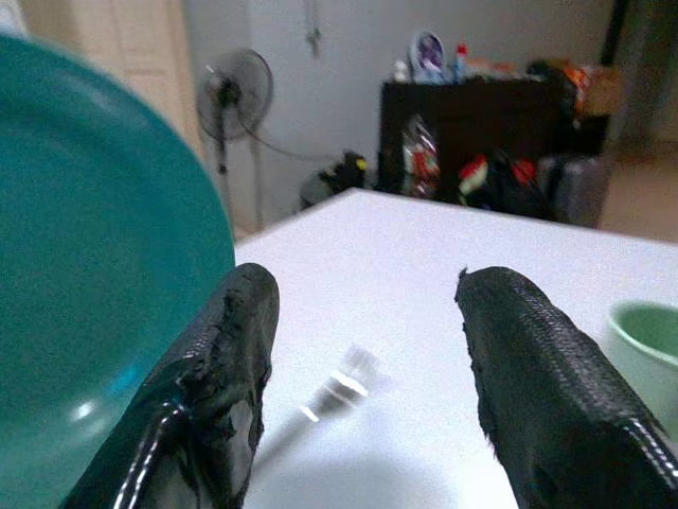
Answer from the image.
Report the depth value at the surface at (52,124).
around 18.1 cm
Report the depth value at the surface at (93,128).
around 18.5 cm
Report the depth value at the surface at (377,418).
around 33.6 cm
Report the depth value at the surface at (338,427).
around 32.9 cm
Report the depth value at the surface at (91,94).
around 17.9 cm
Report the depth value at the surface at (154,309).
around 21.1 cm
